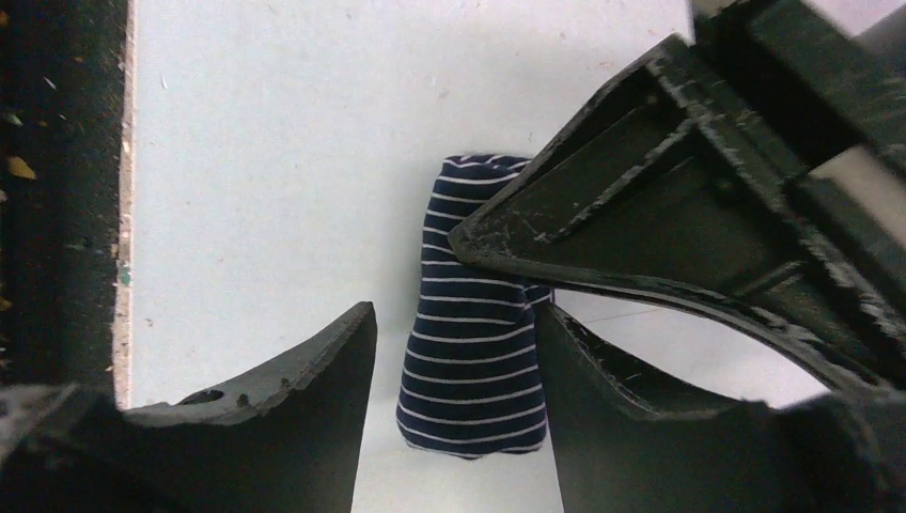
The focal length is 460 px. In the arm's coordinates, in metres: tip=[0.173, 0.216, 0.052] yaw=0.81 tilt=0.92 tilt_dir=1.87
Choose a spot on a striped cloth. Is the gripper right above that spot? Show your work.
Striped cloth: at (470, 406)
Where the gripper would land: (441, 306)
Error right in the picture ≈ 0.003 m
Error up in the picture ≈ -0.031 m
Picture right, in the arm's axes = (cos(yaw), sin(yaw)) = (cos(0.81), sin(0.81)) = (0.689, 0.724)
Picture up, in the arm's axes = (-sin(yaw), cos(yaw)) = (-0.724, 0.689)
Move = error right × picture right + error up × picture up = 0.003 × (0.689, 0.724) + (-0.031) × (-0.724, 0.689) = (0.025, -0.019) m
Target = tip + move = (0.173, 0.216) + (0.025, -0.019) = (0.198, 0.197) m
Distance to move = √(0.025² + (-0.019)²) = 0.031 m
Lined up (within 0.02 m)? 0.031 ≥ 0.02, so no
